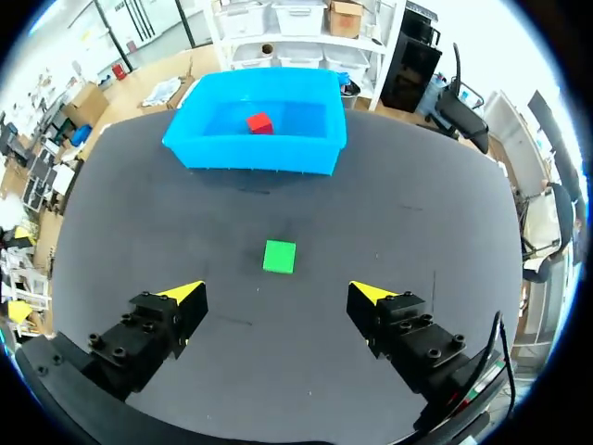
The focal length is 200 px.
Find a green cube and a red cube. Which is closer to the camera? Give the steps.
Green cube: at (279, 257), depth: about 18.9 cm
Red cube: at (260, 124), depth: about 24.8 cm
Comparison: 18.9 < 24.8
Closer to the camera: green cube
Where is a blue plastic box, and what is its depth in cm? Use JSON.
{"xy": [262, 87], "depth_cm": 27.9}
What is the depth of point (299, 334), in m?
0.186
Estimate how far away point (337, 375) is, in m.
0.165
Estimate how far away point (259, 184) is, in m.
0.250
